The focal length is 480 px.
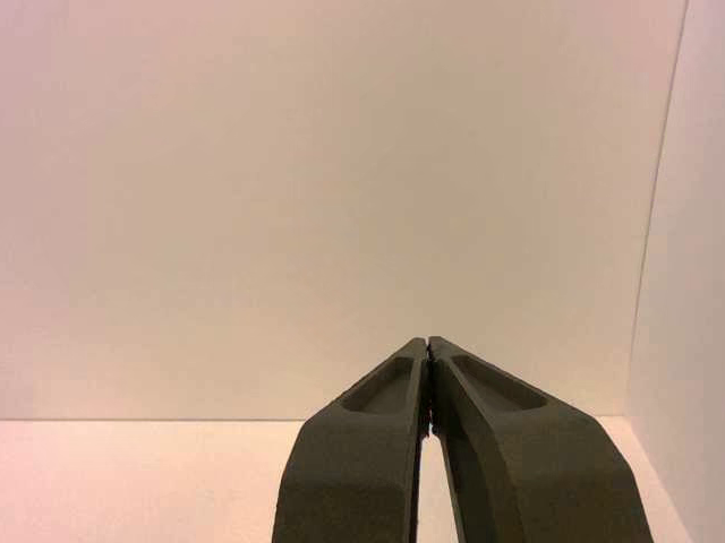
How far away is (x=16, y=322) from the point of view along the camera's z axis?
2.001ft

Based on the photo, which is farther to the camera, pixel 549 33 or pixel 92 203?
pixel 92 203

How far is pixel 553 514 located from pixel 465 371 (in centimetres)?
4.4

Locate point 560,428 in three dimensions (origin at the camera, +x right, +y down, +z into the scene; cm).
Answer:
(3.3, 2.6, 7.8)

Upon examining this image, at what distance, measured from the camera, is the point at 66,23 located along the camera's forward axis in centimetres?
48.2

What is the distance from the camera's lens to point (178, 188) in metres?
0.521

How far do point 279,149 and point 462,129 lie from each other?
0.603 ft

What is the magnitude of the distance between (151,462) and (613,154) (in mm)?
599

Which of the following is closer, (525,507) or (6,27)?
(525,507)

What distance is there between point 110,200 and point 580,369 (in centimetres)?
55.7

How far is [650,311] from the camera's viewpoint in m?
0.488

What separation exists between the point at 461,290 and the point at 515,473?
18.29 inches

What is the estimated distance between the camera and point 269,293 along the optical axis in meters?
0.548

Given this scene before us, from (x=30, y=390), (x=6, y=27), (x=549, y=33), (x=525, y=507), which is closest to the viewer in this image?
(x=525, y=507)

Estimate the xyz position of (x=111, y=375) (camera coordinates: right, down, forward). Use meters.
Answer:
(-0.309, 0.128, 0.622)

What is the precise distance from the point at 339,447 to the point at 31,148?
0.590 metres

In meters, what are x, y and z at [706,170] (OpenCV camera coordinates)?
(0.306, -0.090, 0.401)

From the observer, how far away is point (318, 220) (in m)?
0.510

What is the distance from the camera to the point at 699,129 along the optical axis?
407 mm

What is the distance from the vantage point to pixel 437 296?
1.740 feet

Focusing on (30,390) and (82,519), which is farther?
(30,390)

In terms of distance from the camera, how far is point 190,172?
513 millimetres

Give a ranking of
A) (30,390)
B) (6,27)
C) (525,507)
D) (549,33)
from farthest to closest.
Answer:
(30,390)
(6,27)
(549,33)
(525,507)
